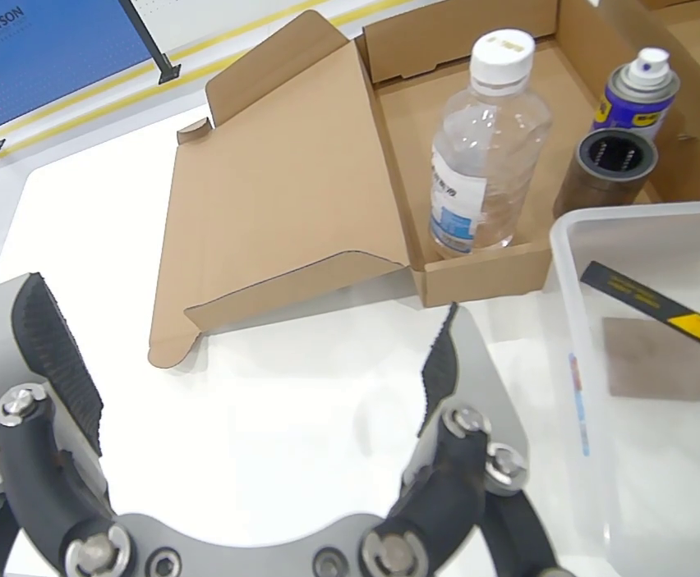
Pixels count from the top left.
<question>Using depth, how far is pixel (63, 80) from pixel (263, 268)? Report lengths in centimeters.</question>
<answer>Measured in 3D, the distance from pixel (63, 80) to pixel (263, 268) is 273.7 centimeters.</answer>
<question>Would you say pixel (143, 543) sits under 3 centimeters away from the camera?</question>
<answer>No.</answer>
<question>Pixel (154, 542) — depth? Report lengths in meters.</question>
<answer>From where the picture was taken, pixel (154, 542) is about 0.055 meters away.</answer>
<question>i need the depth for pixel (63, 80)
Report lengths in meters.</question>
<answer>The distance from the camera to pixel (63, 80) is 2.099 meters.</answer>
